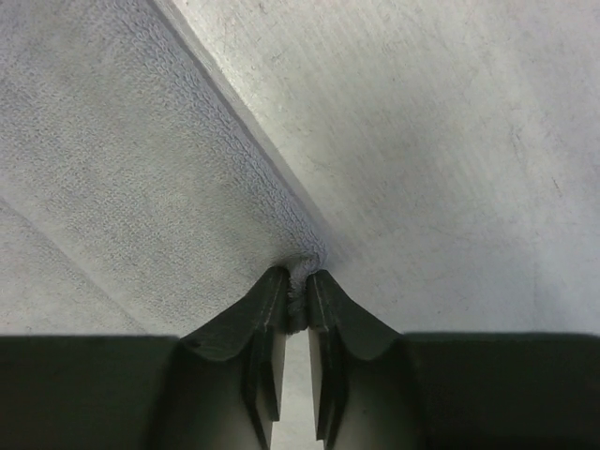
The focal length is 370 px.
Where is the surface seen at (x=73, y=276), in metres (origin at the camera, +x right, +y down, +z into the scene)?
(-0.095, 0.022, 0.154)

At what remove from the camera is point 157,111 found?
12.3cm

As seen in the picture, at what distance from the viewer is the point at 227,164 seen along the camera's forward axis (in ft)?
0.426

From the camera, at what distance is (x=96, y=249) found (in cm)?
14.8

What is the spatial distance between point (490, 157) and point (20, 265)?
0.191 metres

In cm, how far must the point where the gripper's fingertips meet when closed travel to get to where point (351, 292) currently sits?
2.8

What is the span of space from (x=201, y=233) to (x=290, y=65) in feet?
0.227

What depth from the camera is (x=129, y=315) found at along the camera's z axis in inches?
6.34

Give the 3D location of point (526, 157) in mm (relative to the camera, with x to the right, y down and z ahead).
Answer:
(76, -22, 122)

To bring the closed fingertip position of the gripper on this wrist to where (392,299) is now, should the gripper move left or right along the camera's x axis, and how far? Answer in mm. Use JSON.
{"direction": "right", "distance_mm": 43}

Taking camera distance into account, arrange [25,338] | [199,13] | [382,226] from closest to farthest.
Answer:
[25,338], [199,13], [382,226]

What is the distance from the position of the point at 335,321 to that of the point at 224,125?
0.248ft

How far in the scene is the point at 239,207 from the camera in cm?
13.6

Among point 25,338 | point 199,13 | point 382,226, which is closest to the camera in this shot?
point 25,338

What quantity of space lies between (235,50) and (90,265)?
0.104m

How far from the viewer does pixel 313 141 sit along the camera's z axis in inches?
4.96

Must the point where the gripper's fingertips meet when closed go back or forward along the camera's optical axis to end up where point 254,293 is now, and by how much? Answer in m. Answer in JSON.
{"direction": "back", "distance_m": 0.042}

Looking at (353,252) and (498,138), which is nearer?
(498,138)

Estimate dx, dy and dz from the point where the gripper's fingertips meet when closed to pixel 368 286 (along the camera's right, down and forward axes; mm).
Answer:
(32, 7, 4)

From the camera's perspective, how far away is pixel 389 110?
0.119 m

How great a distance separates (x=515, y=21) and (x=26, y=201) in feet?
0.580

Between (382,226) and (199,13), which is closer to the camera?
(199,13)

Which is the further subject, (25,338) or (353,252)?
(353,252)

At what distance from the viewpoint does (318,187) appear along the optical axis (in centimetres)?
13.4

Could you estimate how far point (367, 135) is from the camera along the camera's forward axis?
0.404 feet

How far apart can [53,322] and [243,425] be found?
15.0cm

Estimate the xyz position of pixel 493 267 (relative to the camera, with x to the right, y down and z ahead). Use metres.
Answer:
(0.076, 0.017, 0.143)
